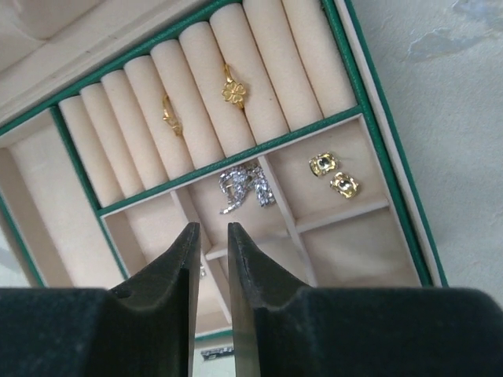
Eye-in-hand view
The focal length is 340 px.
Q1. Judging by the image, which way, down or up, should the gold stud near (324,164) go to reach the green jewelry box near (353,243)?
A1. Down

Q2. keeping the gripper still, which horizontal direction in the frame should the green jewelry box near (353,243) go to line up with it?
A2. Left

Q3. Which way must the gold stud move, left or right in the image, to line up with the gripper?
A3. Left

